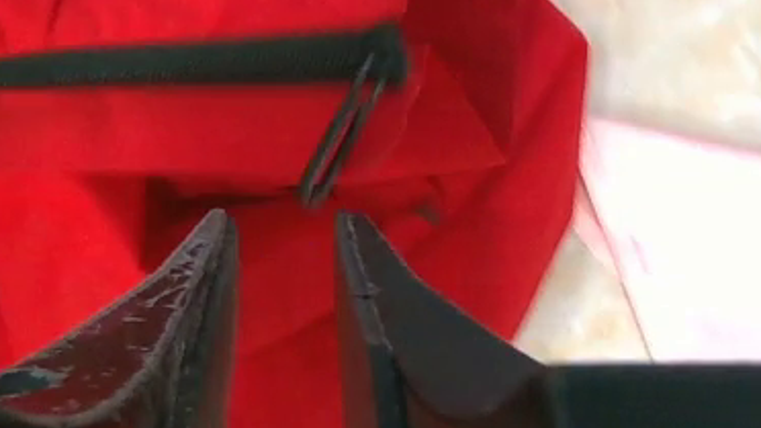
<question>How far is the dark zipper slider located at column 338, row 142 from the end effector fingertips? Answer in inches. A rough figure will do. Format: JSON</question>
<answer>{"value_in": 2}</answer>
